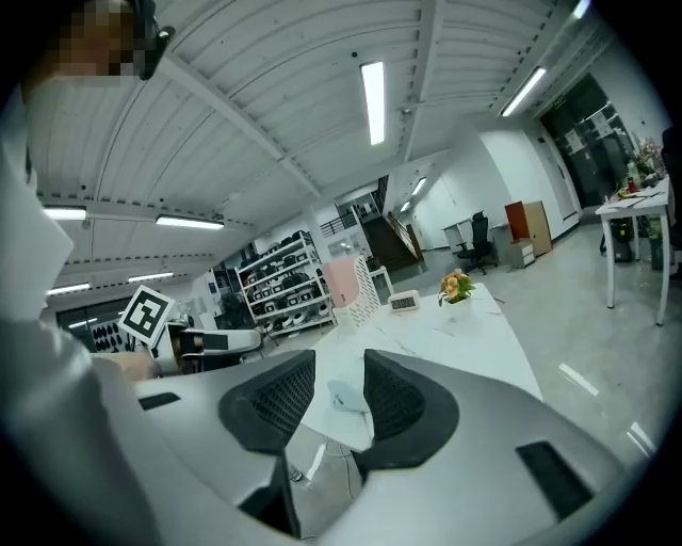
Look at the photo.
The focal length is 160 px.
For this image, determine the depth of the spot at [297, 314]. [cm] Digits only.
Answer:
340.2
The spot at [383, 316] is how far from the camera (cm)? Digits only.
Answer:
71.0
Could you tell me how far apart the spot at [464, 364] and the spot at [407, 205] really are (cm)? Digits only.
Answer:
532.1
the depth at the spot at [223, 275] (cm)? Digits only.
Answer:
466.6
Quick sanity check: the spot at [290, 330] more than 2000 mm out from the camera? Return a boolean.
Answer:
true
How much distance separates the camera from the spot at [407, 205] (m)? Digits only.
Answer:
4.685
